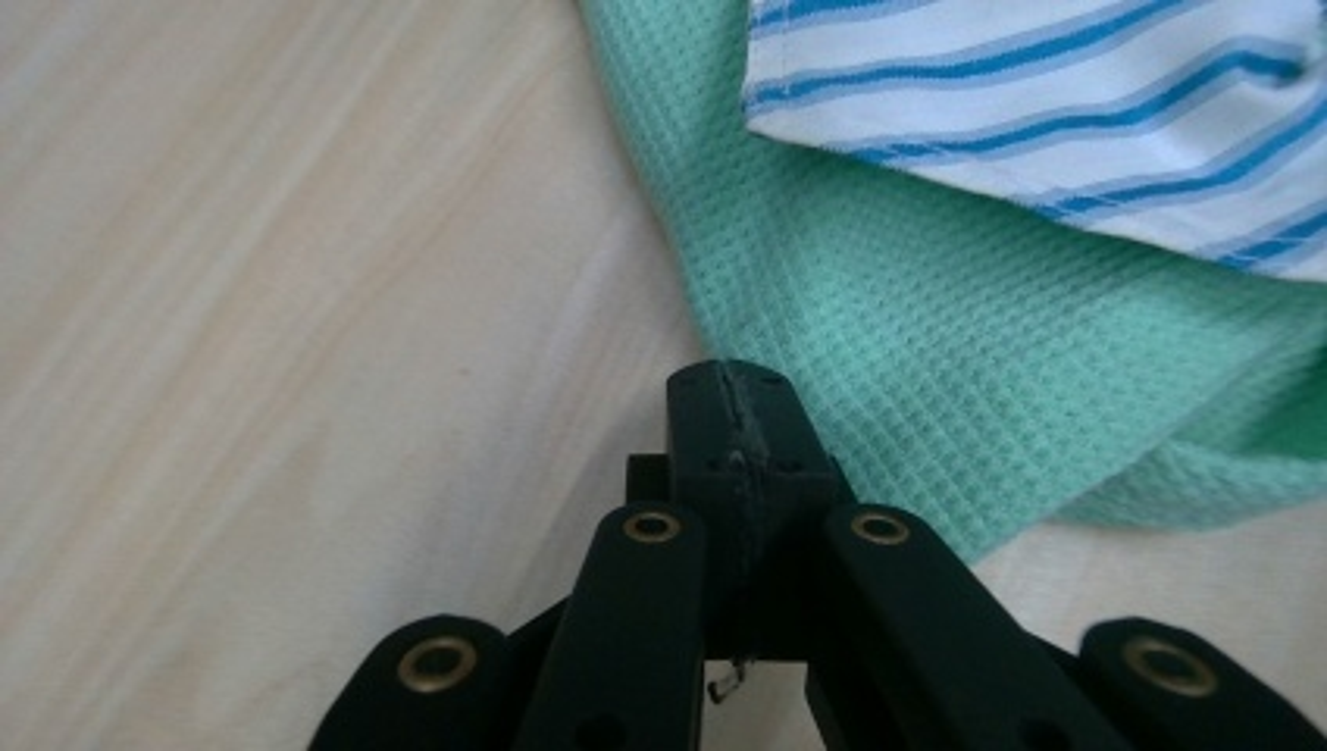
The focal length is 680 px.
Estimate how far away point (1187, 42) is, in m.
0.120
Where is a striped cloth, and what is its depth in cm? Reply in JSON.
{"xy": [1125, 114], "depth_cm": 11.2}
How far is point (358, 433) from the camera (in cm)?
11.9
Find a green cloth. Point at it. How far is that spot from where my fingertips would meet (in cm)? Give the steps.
Where the fingertips would meet: at (725, 414), depth: about 11.2 cm
Green cloth: at (1043, 370), depth: about 10.6 cm
Forward = object depth - fingertip depth = 10.6 - 11.2 = -0.6 cm
Right of the fingertips: about 5.0 cm
Down from the fingertips: about -0.7 cm
Distance = sqrt(forward^2 + right^2 + down^2) = sqrt((-0.6)^2 + 5.0^2 + (-0.7)^2) = 5.1 cm
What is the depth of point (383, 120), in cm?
13.4
